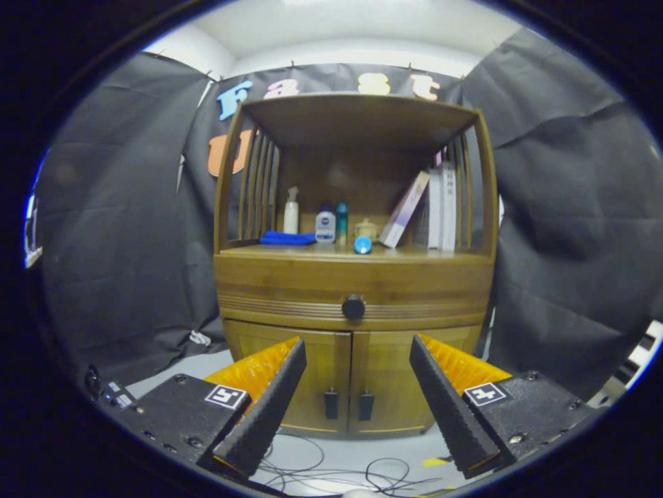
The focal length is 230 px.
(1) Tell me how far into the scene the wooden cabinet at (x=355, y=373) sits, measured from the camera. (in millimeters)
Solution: 387 millimeters
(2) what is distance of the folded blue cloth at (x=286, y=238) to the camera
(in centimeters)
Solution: 59.9 centimeters
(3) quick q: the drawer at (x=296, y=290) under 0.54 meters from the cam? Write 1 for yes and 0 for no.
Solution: 1
